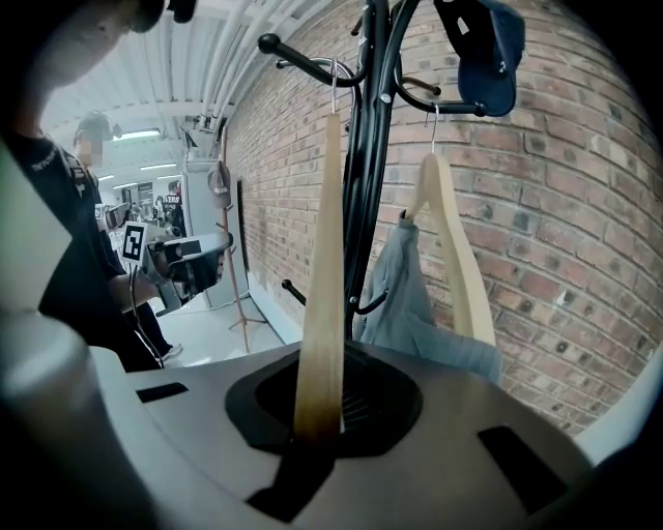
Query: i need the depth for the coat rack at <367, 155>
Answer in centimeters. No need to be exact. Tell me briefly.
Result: In camera coordinates, the coat rack at <367, 155> has a depth of 15 cm.
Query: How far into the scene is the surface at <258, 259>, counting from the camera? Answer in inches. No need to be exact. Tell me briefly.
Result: The depth of the surface at <258, 259> is 58 in.
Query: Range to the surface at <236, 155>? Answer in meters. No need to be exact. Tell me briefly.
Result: Seen from the camera, the surface at <236, 155> lies at a depth of 1.52 m.
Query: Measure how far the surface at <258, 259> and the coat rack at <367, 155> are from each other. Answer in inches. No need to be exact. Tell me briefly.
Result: The distance from the surface at <258, 259> to the coat rack at <367, 155> is 59 in.
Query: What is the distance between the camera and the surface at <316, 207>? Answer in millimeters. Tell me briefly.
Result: Looking through the camera, the surface at <316, 207> is about 677 mm away.
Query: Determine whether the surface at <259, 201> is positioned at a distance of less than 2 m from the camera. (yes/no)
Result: yes
